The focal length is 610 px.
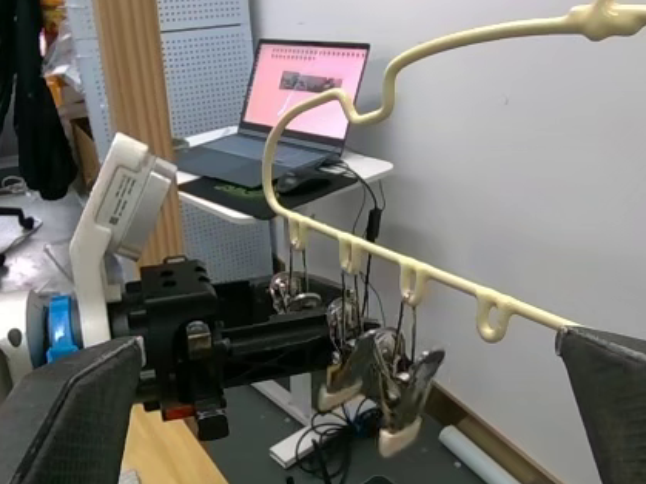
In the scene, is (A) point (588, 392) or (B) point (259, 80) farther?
(B) point (259, 80)

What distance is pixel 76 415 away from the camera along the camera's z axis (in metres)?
0.074

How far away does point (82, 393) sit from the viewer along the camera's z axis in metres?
0.077

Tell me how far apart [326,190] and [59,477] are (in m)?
1.091

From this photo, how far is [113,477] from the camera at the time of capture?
88 mm

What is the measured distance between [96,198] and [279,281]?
0.268 ft

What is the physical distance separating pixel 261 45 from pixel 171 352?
1.401m

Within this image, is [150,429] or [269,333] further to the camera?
[150,429]

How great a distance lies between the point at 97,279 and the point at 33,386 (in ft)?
0.499

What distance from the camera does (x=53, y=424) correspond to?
68 mm

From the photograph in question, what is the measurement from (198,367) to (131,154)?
0.081 meters

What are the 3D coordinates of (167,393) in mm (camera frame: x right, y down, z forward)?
(-59, 58, 223)

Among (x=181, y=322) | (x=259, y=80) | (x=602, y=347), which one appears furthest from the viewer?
(x=259, y=80)

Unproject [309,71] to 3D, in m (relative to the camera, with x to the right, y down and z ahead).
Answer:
(-0.032, -0.387, 1.417)

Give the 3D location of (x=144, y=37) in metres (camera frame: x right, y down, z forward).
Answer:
(-0.137, -0.156, 0.471)

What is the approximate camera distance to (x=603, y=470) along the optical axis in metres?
0.094

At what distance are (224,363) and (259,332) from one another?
1.9cm

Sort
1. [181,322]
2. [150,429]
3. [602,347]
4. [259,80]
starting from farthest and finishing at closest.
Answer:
[259,80] → [150,429] → [181,322] → [602,347]

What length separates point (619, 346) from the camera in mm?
91

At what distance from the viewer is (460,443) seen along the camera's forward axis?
4.282 ft

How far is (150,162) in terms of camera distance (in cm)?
22.2

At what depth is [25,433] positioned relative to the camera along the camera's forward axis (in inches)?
2.61

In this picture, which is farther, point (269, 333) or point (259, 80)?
point (259, 80)
